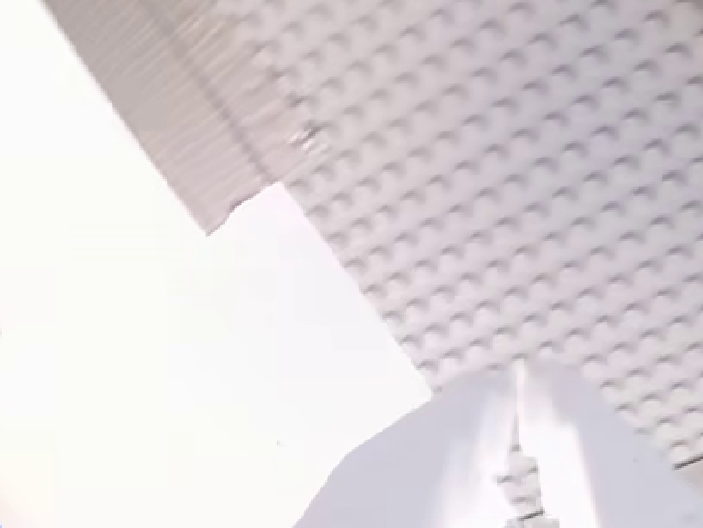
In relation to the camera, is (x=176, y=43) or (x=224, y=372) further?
(x=224, y=372)

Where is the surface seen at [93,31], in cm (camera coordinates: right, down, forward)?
(-7.0, -6.0, 23.5)

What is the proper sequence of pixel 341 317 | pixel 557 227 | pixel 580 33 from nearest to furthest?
pixel 580 33 → pixel 557 227 → pixel 341 317

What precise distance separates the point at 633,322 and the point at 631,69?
0.200 feet

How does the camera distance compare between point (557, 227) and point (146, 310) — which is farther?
point (146, 310)

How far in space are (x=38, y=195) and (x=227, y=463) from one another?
0.332ft

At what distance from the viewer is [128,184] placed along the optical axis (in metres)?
0.253

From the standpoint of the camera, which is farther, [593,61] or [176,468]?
[176,468]

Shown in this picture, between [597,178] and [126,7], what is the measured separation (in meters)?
0.125

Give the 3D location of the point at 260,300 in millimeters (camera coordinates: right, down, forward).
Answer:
(-25, 10, 255)

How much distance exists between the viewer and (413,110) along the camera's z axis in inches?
8.33

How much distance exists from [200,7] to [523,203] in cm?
9.1

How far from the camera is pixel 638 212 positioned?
0.661 feet

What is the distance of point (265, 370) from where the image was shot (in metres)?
0.266

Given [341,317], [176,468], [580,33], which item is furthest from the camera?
[176,468]

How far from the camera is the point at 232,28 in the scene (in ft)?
0.717

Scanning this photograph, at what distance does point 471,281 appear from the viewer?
228 mm

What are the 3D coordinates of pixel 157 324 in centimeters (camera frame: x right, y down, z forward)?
(-5.8, 1.8, 27.3)

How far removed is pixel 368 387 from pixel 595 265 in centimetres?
7.5

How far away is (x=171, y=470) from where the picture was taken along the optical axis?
0.300 metres

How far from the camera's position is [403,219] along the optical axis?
0.227 metres

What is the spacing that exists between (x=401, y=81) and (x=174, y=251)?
0.282 ft

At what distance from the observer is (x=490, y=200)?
0.705 feet
